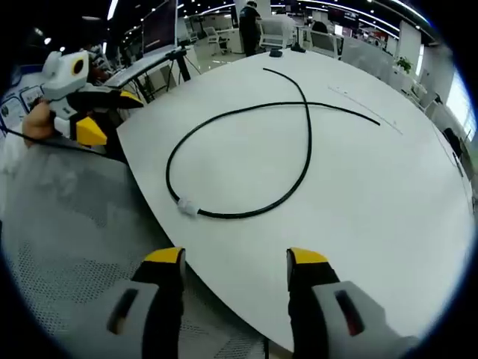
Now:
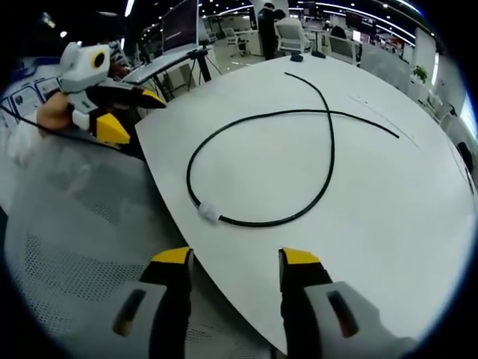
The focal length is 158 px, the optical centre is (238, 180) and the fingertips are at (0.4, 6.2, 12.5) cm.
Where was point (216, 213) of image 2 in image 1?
[195, 208]
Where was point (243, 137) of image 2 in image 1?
[222, 132]
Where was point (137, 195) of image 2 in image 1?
[121, 198]
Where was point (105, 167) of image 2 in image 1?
[89, 173]
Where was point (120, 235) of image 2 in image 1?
[107, 237]
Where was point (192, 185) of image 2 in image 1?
[171, 181]
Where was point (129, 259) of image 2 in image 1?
[114, 258]
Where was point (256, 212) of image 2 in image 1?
[233, 204]
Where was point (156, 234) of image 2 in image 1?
[142, 235]
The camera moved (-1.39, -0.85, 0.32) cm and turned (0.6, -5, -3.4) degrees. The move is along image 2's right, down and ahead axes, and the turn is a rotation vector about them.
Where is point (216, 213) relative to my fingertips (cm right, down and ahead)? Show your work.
Match in image 1: (195, 208)
Lens distortion: small
Corrected for the turn = (195, 208) rotated by (-0.6, 5, 3.4) degrees = (208, 207)
Disparity in x = 208 − 216 = -8 px, too small to triangulate
Depth ≈ 21.1 cm
Right of the camera = (x − centre x) × depth / focal length = (216 − 238) × 21.1 / 158 = -2.9 cm
Down from the camera = (y − centre y) × depth / focal length = (213 − 180) × 21.1 / 158 = 4.4 cm
From the fingertips = (right, down, depth) − fingertips = (-2.9, 4.4, 21.1) − (0.4, 6.2, 12.5) = (-3.3, -1.8, 8.6) cm
Between the fingers? no
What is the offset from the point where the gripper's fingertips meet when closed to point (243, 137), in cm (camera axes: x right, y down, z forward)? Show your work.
Match in image 1: (222, 132)
Lens distortion: small
Corrected for the turn = (222, 132) rotated by (-0.6, 5, 3.4) degrees = (239, 134)
Disparity in x = 239 − 243 = -4 px, too small to triangulate
Depth ≈ 30.3 cm
Right of the camera ≈ 1.0 cm
Down from the camera ≈ -8.4 cm
From the fingertips = (right, down, depth) − fingertips = (1.0, -8.4, 30.3) − (0.4, 6.2, 12.5) = (0.6, -14.6, 17.8) cm
Between the fingers? no
